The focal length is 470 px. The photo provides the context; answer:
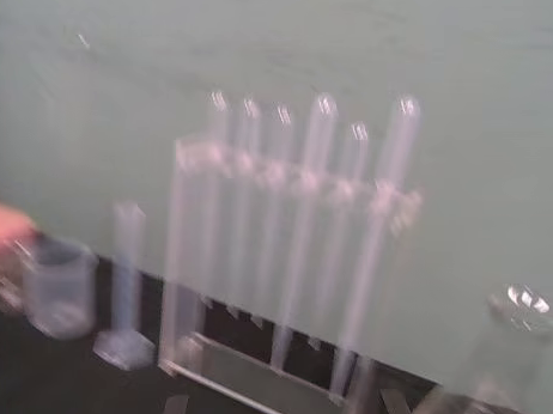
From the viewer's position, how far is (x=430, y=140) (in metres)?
0.607

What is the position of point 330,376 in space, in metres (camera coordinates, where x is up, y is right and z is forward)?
(-0.144, 0.046, 0.393)

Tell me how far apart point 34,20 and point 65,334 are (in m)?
0.639

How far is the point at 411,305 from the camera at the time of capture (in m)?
0.675

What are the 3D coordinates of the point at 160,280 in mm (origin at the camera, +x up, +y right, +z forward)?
(-79, -124, 499)

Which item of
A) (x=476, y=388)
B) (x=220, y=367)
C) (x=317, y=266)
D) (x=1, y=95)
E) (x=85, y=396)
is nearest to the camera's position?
(x=476, y=388)

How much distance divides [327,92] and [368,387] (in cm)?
39.5

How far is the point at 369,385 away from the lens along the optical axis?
0.394m

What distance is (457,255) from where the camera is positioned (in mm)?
630

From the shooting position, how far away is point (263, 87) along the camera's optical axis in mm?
678

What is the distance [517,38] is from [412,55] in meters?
0.112

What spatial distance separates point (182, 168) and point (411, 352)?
1.719 ft

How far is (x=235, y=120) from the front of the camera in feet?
2.322

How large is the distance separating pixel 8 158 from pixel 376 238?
0.899 meters

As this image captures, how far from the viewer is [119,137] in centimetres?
80.8

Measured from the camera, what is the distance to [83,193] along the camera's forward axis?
0.885m

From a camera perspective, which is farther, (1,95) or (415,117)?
(1,95)

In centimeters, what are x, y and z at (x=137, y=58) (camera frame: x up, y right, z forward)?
(23.3, -21.9, 74.7)

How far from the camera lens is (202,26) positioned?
27.13 inches

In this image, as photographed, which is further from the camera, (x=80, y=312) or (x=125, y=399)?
(x=80, y=312)

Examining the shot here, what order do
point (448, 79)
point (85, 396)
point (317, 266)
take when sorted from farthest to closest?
1. point (317, 266)
2. point (448, 79)
3. point (85, 396)

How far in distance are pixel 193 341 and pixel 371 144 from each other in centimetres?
36.8

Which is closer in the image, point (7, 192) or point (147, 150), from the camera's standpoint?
point (147, 150)
